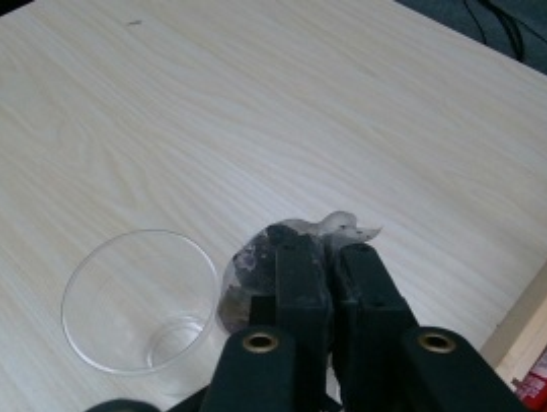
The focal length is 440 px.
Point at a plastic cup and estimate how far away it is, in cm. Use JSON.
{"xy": [140, 301], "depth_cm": 25.4}
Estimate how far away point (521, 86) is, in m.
0.408
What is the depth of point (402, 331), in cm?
7.8
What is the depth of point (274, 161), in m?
0.359
